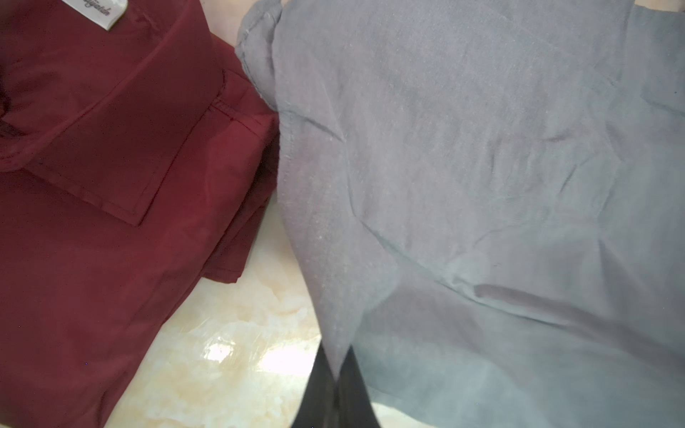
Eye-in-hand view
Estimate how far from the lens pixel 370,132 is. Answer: Depth: 186 millimeters.
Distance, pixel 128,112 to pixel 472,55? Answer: Around 268 millimeters, point to point.
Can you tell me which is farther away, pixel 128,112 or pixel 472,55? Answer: Pixel 472,55, I'd say.
